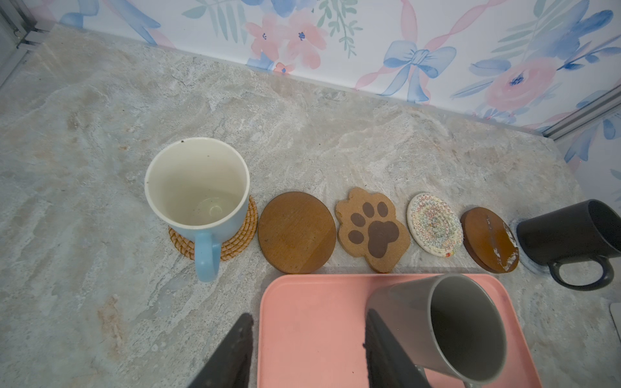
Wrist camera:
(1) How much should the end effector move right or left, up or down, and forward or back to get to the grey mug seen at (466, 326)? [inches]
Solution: 6.6 inches to the right / 4.8 inches down / 3.3 inches forward
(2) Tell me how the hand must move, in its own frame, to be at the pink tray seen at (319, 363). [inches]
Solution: 0.7 inches to the right / 7.1 inches down / 3.3 inches forward
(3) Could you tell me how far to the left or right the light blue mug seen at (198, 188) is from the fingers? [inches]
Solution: 4.8 inches to the left
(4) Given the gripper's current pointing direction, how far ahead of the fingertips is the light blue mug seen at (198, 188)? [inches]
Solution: 6.8 inches
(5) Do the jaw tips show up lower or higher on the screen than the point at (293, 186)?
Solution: lower
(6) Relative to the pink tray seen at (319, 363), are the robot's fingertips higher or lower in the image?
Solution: higher
